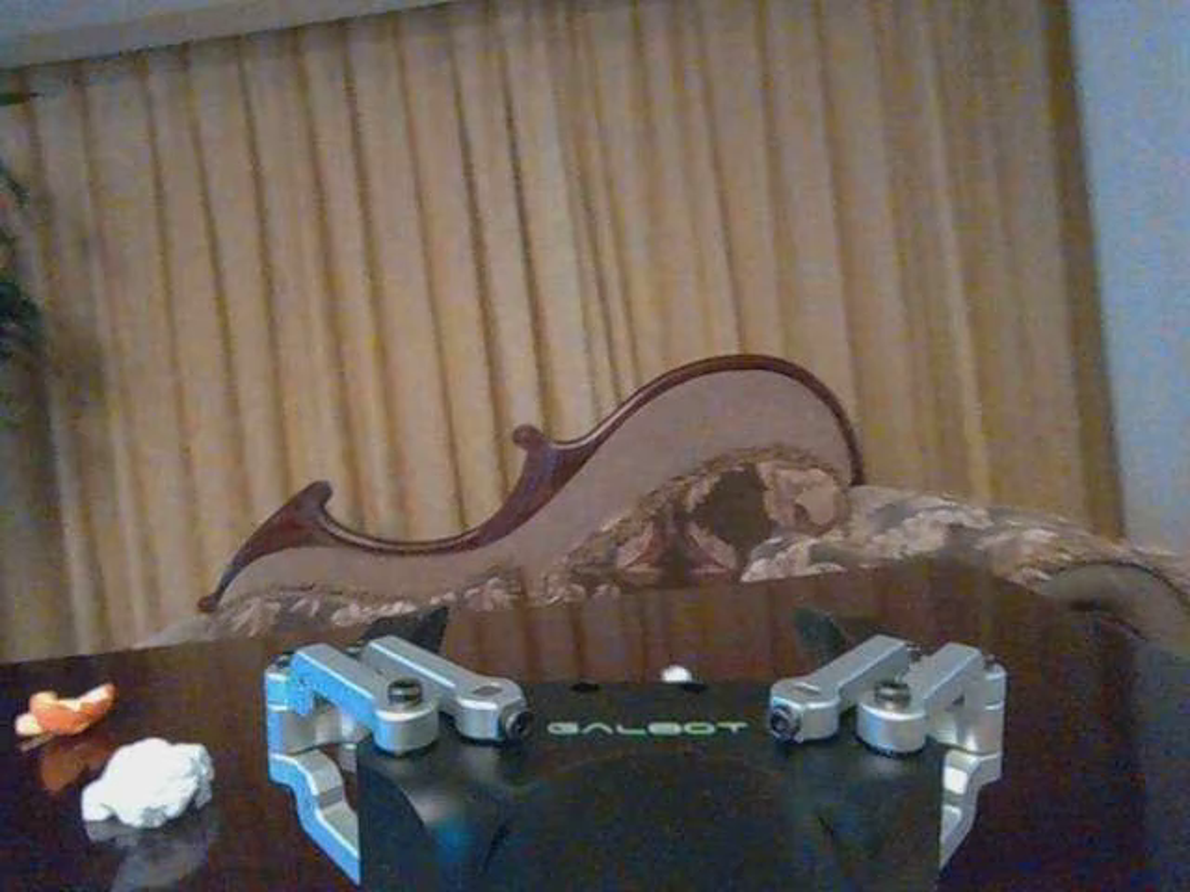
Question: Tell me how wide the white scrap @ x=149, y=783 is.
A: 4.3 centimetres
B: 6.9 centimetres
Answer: A: 4.3 centimetres

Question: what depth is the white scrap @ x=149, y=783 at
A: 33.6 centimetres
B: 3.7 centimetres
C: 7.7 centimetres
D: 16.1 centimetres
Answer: A: 33.6 centimetres

